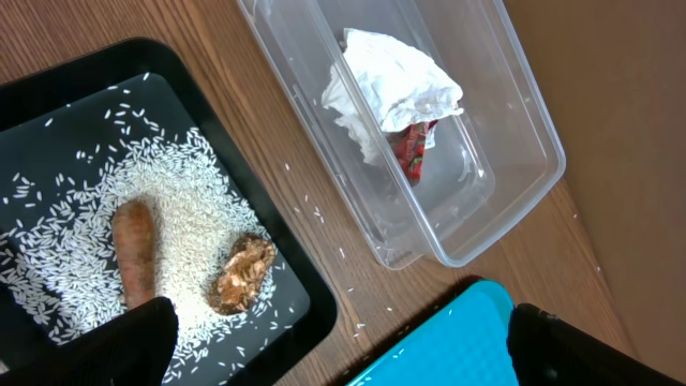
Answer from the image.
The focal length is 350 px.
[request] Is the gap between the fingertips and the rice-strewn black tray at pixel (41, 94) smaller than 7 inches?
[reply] no
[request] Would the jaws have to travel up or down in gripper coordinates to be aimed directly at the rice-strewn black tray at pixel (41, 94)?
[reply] up
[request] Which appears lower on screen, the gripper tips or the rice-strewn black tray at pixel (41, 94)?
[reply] the gripper tips
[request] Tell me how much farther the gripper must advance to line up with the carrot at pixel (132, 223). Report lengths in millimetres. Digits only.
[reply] 139
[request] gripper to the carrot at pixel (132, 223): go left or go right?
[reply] left
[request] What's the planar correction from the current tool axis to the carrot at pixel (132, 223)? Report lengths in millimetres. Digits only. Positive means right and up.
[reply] -149, -54
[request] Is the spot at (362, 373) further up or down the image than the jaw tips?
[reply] down
